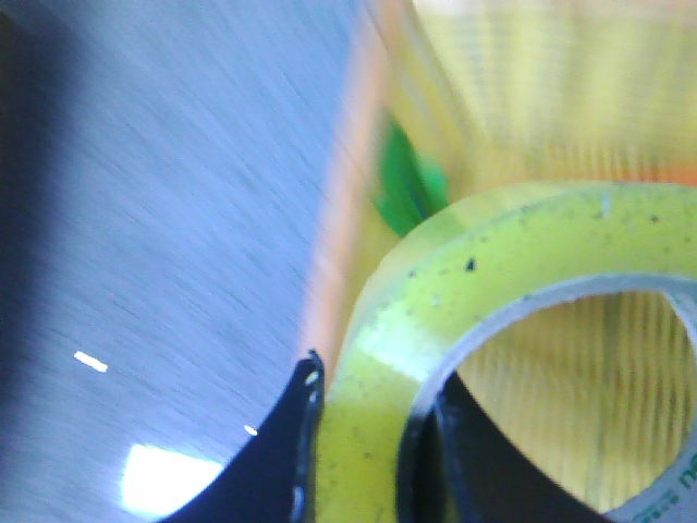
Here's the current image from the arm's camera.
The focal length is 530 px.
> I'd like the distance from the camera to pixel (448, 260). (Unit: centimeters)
7.8 cm
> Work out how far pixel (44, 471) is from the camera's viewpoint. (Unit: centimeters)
28.5 cm
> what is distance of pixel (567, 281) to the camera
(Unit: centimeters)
7.9 cm
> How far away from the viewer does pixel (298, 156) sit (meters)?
0.286 m
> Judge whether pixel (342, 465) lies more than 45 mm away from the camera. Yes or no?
yes
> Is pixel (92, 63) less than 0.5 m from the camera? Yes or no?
yes
